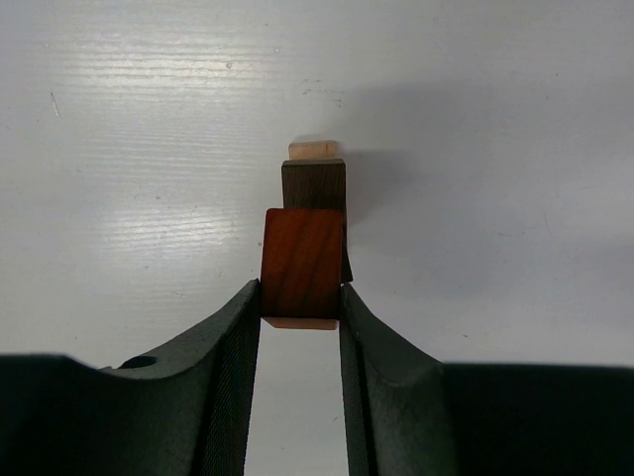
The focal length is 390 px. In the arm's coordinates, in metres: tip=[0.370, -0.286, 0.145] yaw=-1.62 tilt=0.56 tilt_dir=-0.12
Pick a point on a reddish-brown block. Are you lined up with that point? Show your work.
Reddish-brown block: at (302, 261)
Going straight down, the gripper lands at: (300, 286)
Offset right in the picture ≈ 0.002 m
Offset up in the picture ≈ 0.010 m
Picture right, in the arm's axes = (cos(yaw), sin(yaw)) = (cos(-1.62), sin(-1.62)) = (-0.049, -0.999)
Picture up, in the arm's axes = (-sin(yaw), cos(yaw)) = (0.999, -0.049)
Move = offset right × picture right + offset up × picture up = 0.002 × (-0.049, -0.999) + 0.010 × (0.999, -0.049) = (0.010, -0.002) m
Goal = tip + move = (0.370, -0.286) + (0.010, -0.002) = (0.380, -0.288) m
Distance to move = √(0.010² + (-0.002)²) = 0.010 m
Lined up (within 0.02 m)? 0.010 < 0.02, so yes
